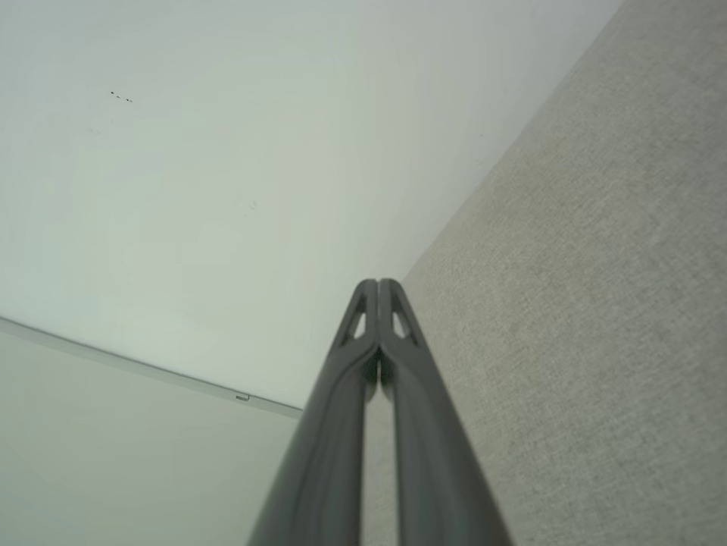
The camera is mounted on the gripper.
Input: Which is closest to the camera between the spot at (528, 188) and the spot at (570, 426)? Tell me briefly.
Output: Going with the spot at (570, 426).
Input: depth of the spot at (628, 372)
In mm, please. Tell me briefly.
Output: Estimated at 169 mm.
Input: How far from the camera would you say the spot at (667, 107) is? In mm, please. Answer in a sentence.
Output: It's about 205 mm away.
Input: In terms of distance to the camera, which is greater: the spot at (646, 111) or the spot at (622, 50)? Answer in a sentence.
Output: The spot at (622, 50), it's more distant.
Input: Compute the norm of the vector from the spot at (622, 50) to the spot at (528, 188). In mm, please. Tell me briefly.
Output: roughly 121 mm
Input: Checking: how far is the spot at (628, 372) from the spot at (646, 111)? In mm, please. Tell me briefly.
Output: Around 165 mm, point to point.
Input: From the camera, how far is the spot at (489, 236)? In mm, please. Tell me briefly.
Output: Estimated at 335 mm.
